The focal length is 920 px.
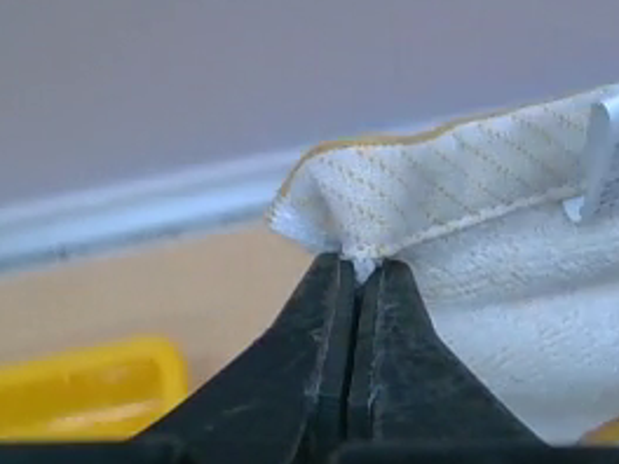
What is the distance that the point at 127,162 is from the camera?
0.548m

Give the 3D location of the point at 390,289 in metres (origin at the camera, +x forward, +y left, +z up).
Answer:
(0.124, -0.011, -0.008)

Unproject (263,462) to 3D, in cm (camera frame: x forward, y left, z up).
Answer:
(7.1, 0.3, -1.7)

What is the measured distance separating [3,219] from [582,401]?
475 mm

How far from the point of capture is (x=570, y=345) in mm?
162

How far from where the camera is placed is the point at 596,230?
0.151 metres

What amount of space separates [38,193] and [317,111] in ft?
0.572

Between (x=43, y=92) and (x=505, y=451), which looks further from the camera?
(x=43, y=92)

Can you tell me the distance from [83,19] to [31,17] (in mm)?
22

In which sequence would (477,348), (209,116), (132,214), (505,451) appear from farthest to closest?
(132,214)
(209,116)
(477,348)
(505,451)

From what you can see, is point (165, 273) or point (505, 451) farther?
point (165, 273)

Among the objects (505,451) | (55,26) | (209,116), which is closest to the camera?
(505,451)

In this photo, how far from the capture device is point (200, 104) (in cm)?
50.4

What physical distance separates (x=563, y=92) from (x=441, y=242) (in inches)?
17.31

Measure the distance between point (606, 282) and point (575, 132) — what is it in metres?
0.031

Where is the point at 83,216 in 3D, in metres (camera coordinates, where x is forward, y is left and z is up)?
(0.583, 0.138, 0.010)

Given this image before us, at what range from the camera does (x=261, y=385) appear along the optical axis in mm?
92

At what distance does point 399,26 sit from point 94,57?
15.3cm

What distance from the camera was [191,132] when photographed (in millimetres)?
530

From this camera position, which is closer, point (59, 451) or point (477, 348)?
point (59, 451)

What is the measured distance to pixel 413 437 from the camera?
78 millimetres

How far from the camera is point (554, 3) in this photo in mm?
472

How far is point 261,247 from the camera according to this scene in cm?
57.3
